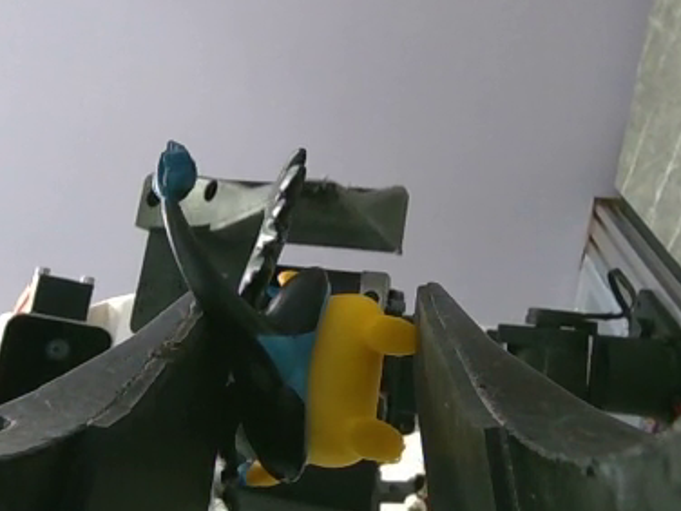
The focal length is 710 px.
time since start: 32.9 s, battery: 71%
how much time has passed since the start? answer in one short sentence it's been 32.9 s since the start.
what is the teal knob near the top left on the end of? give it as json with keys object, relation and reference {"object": "teal knob", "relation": "on the end of", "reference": "long thin dark curved part"}
Between the surface at column 397, row 337 and the surface at column 674, row 138, which is nearer the lens? surface at column 397, row 337
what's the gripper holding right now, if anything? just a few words a yellow and dark blue toy
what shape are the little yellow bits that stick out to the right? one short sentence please they're short, rounded stubs.
